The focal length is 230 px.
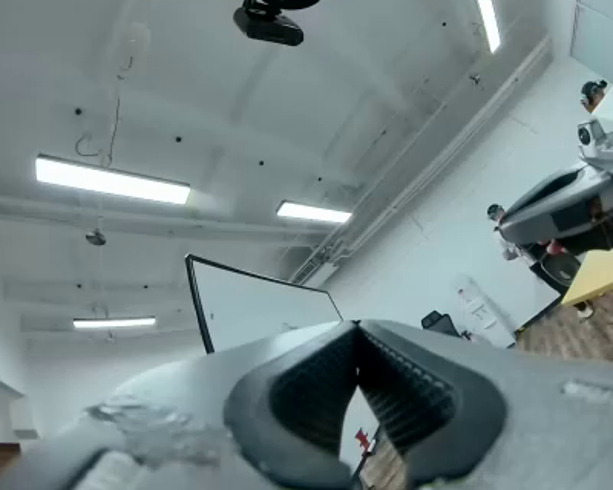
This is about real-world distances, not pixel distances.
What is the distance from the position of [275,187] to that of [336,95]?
1614mm

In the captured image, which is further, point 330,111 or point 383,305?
point 383,305

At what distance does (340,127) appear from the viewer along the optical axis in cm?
299.6

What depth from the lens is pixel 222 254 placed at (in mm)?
4054

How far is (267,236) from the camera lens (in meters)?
4.167

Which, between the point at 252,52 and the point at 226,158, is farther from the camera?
the point at 226,158

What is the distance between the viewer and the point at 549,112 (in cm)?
200.1

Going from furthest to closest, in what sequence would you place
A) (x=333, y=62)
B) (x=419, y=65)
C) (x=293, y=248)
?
(x=293, y=248)
(x=419, y=65)
(x=333, y=62)

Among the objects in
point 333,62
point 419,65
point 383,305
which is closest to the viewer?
point 333,62

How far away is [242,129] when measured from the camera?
8.194 feet

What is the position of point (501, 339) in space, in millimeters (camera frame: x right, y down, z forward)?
(2645, 1471, 2528)

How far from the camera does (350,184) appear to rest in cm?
408.9

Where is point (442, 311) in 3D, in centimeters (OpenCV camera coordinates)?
(219.3, 119.0, 344.5)

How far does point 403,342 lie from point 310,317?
1.242 meters

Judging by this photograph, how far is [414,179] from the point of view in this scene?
11.596ft

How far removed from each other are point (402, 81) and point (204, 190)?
3.213m

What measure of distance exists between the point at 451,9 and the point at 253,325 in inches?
161.57

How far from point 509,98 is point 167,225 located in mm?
5812

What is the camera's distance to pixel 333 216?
318.5 centimetres

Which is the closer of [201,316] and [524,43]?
[201,316]

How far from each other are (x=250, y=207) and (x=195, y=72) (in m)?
2.094

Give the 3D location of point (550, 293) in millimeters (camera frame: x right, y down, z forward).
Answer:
(3326, 867, 2196)

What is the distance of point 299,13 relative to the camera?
5.177 feet
